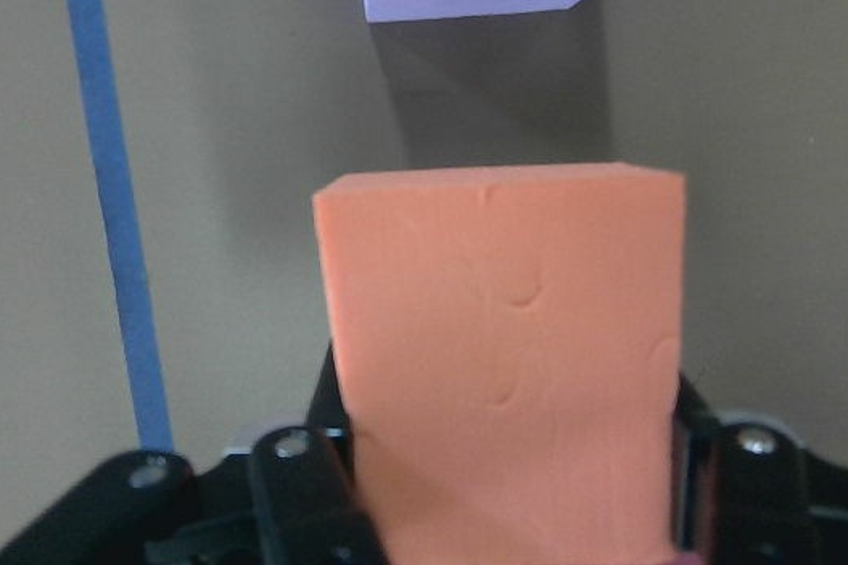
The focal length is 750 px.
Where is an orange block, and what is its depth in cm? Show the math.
Pixel: (502, 298)
Endpoints: (338, 377), (678, 361)
Apparent size = √((678 − 338)² + (377 − 361)²) = 340 px
Physical size ≈ 5.6 cm
Distance = focal length × physical size / apparent size = 750 × 5.6 / 340 = 12.4 cm
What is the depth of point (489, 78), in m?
0.239
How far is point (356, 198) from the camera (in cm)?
12.1
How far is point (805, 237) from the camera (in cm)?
25.0
